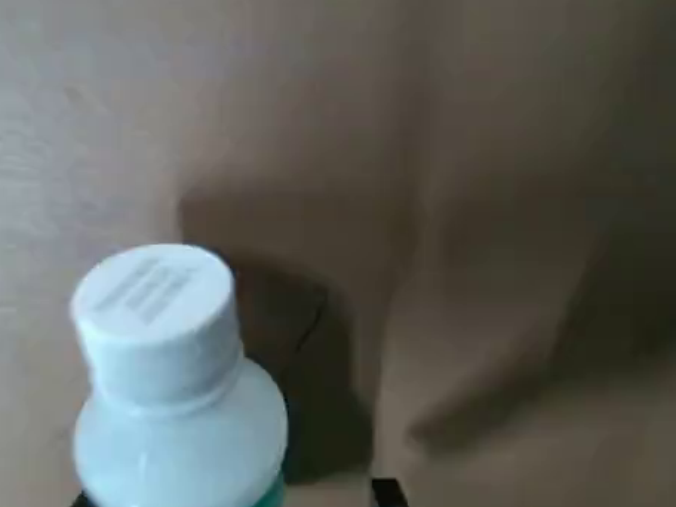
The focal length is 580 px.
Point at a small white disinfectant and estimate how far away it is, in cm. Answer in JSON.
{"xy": [180, 441], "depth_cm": 10.7}
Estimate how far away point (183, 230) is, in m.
0.120
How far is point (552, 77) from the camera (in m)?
0.095
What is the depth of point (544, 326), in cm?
12.8
